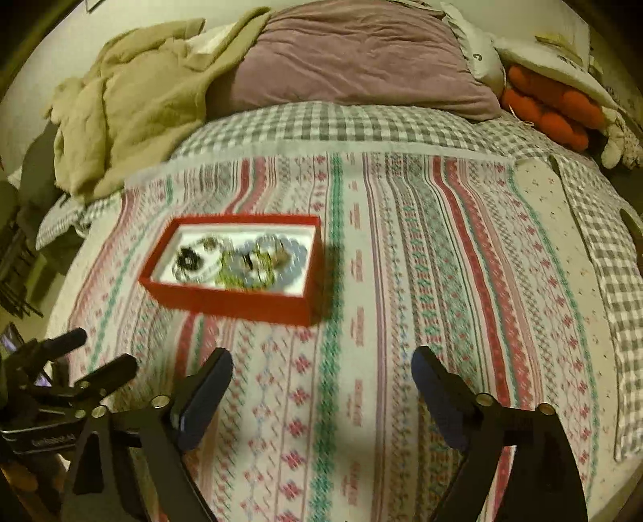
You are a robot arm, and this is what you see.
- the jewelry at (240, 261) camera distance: 221 millimeters
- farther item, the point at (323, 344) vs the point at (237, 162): the point at (237, 162)
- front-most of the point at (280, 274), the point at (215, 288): the point at (215, 288)
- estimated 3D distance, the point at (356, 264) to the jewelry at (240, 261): 119 millimeters
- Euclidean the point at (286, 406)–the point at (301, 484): 70 millimeters
